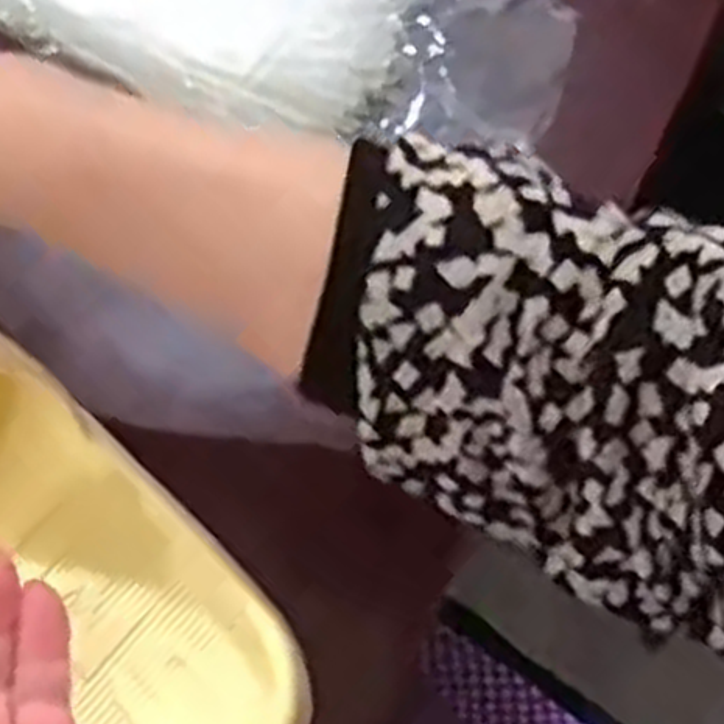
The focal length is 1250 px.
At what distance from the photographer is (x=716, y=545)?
309 mm

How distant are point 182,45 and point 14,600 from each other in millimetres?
239

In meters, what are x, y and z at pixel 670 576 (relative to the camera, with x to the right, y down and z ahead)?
(0.083, 0.058, 0.342)

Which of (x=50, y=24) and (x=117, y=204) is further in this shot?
(x=50, y=24)

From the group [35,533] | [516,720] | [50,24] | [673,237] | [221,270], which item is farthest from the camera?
[516,720]

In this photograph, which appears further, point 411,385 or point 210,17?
point 210,17

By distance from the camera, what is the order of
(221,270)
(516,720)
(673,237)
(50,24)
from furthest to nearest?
(516,720)
(50,24)
(221,270)
(673,237)

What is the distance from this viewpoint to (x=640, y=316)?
0.325 m

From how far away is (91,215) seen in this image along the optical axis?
356 mm

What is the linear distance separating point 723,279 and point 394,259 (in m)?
0.082

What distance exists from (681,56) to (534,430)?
0.250 meters

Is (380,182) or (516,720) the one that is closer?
(380,182)

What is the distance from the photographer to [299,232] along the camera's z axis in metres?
0.347

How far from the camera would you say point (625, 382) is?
32.8cm

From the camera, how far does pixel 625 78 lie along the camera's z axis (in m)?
0.544

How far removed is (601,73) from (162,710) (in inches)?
13.18

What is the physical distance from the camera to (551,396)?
337 mm

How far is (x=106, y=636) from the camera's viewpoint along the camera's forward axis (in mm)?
387

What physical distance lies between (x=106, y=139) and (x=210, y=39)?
155 millimetres

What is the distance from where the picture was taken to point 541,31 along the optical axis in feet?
1.572

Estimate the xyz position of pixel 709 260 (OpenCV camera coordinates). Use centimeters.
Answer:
(8.7, -2.5, 32.0)

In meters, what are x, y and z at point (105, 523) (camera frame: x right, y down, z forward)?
(-0.083, 0.052, 0.397)

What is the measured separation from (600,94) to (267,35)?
0.156 metres
